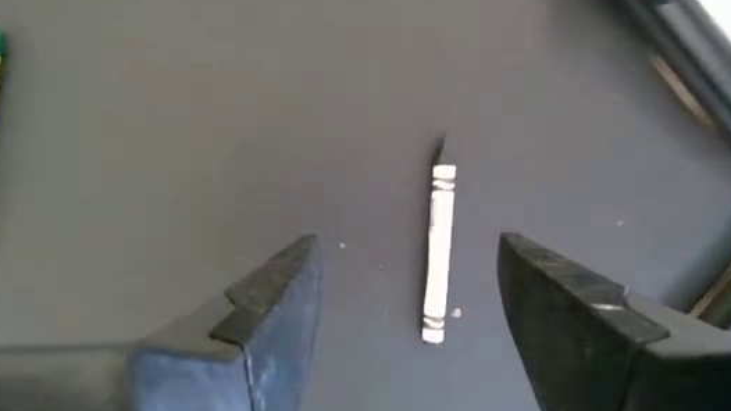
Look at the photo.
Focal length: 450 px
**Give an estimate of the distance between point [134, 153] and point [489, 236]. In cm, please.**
~15.5 centimeters.

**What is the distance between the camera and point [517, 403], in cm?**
~21.1 centimeters.

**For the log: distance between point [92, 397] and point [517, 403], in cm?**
~21.1 centimeters.

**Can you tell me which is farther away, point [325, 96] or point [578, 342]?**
Point [325, 96].

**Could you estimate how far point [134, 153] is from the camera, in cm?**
~17.8 centimeters.

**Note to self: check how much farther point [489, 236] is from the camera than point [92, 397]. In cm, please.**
~16.8 centimeters.

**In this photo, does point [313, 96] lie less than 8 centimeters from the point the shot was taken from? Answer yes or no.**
No.

